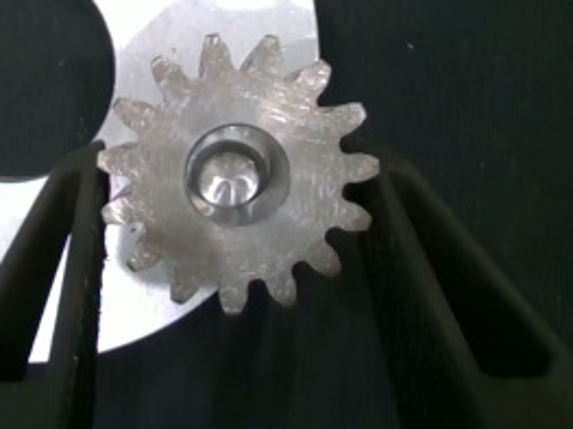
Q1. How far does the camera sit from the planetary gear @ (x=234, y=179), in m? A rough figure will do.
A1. 0.11

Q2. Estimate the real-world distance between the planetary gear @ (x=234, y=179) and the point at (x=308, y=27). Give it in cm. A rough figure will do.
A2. 6

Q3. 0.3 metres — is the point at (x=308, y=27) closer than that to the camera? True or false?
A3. true

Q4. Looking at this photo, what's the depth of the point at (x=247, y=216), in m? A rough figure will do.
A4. 0.11

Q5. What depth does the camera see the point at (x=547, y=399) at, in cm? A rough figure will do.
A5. 8

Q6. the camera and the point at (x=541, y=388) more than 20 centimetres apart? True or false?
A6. false

